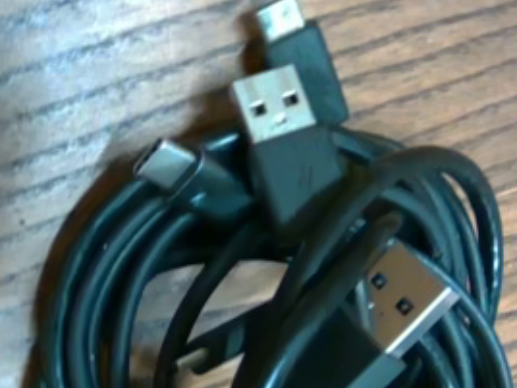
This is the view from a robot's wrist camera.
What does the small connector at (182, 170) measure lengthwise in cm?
Roughly 2.2 centimeters.
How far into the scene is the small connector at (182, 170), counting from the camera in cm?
Roughly 11.6 centimeters.
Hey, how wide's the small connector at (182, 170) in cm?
Roughly 1.0 centimeters.
